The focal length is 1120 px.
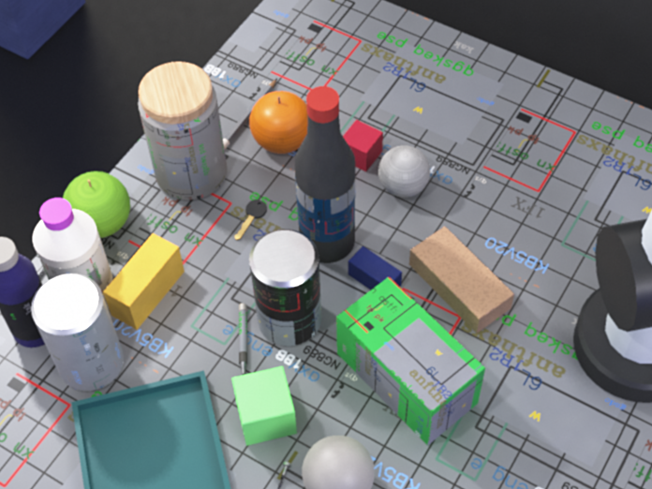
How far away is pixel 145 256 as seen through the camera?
3.763ft

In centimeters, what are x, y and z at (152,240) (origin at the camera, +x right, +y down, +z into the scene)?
(-18.0, -0.4, 115.8)

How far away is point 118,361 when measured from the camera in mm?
1110

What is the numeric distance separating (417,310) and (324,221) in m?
0.14

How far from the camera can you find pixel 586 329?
43.50 inches

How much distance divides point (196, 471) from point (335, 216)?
0.936 ft

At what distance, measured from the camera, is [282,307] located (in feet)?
3.52

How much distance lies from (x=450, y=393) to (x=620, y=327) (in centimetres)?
16.6

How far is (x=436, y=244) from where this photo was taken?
1.17m

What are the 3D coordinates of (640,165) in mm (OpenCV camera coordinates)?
(355, -89, 1261)

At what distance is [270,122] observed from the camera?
1.23 metres

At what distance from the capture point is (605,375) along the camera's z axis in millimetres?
1081

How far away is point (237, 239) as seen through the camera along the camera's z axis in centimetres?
121.2

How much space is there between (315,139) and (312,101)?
0.04 metres

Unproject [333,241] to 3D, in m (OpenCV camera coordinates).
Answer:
(0.007, -0.003, 1.162)

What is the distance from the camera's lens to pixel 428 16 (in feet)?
4.93

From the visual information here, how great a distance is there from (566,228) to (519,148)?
0.12 m

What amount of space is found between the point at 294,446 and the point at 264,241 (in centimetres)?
20.0
